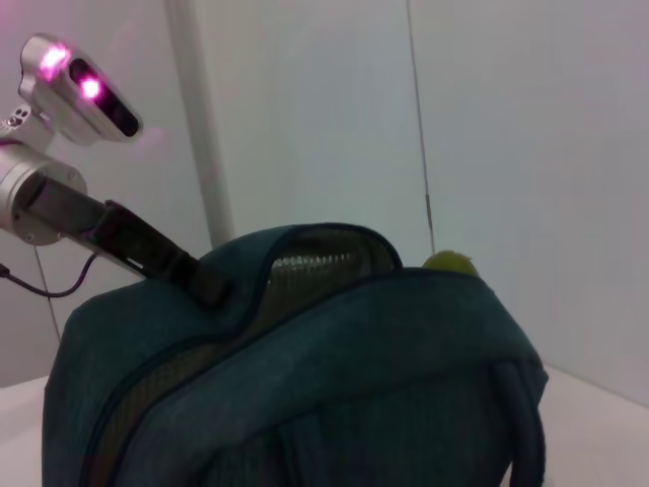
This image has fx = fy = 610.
[request] Give the depth of the point at 622,326 relative to the camera. (in cm)
[reply] roughly 45.7 centimeters
[request] Estimate depth: the point at 273,102. (in cm)
[reply] roughly 91.7 centimeters
[request] Depth of the point at 541,110 from the viewer, in cm?
[reply] roughly 46.5 centimeters
[request] Can you measure the point at 622,326 to the point at 541,110, in cm?
[reply] roughly 17.1 centimeters
[request] Let me check the distance from the point at 273,102 to the point at 266,52. (in cm)
[reply] roughly 7.2 centimeters
[request] What distance is the point at 354,201 from the camera at, in cm?
[reply] roughly 76.1 centimeters
[request] I want to know how far the point at 500,239 is from the camera. (in cm)
[reply] roughly 54.3 centimeters
